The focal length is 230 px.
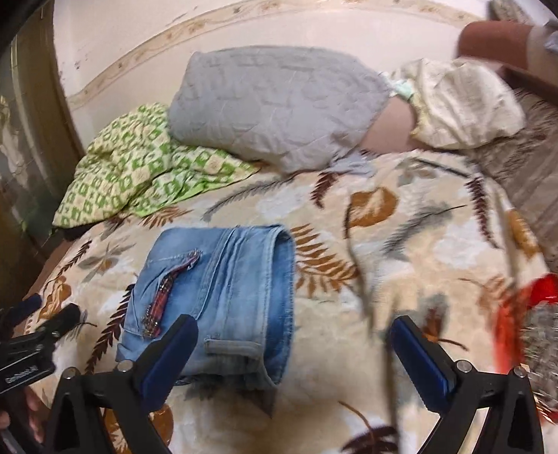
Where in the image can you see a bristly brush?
(542,352)

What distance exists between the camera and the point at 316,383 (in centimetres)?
18.7

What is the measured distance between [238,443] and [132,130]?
0.812 metres

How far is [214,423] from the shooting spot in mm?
164

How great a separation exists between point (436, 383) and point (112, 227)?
2.236ft

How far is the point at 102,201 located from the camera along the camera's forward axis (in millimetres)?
524

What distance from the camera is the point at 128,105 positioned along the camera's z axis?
0.841 metres

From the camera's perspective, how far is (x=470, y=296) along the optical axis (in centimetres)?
21.3

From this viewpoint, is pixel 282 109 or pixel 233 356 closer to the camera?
pixel 233 356

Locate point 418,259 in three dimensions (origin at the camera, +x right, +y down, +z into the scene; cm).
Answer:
(16.7, 3.6, 24.2)

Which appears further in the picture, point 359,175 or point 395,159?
point 395,159

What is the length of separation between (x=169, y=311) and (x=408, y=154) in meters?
0.627

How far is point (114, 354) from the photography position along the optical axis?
0.234m

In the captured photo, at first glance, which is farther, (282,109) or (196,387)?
(282,109)

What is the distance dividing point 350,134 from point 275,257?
370 mm

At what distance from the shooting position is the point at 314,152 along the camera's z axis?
0.469 m

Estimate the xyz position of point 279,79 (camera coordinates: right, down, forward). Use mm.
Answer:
(-3, -364, 492)

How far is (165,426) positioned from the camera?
0.519ft
